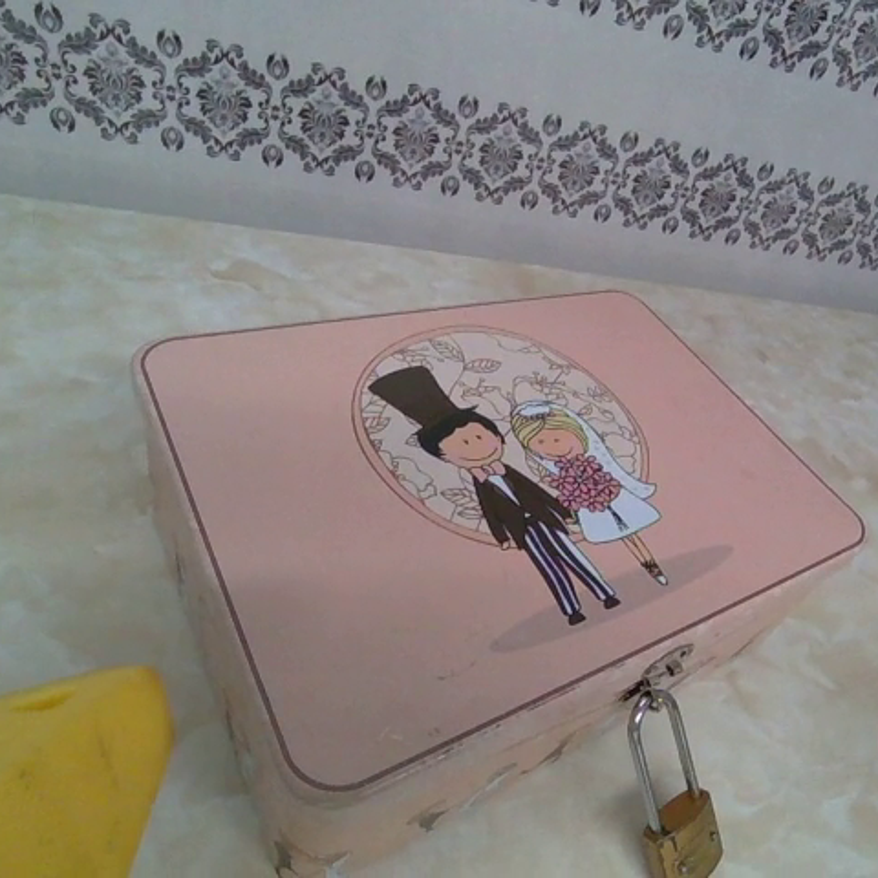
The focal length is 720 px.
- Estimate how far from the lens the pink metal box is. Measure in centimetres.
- about 22 cm
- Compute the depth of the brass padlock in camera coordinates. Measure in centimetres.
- about 25 cm
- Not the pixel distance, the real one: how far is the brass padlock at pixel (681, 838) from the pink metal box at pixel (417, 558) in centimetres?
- about 14 cm
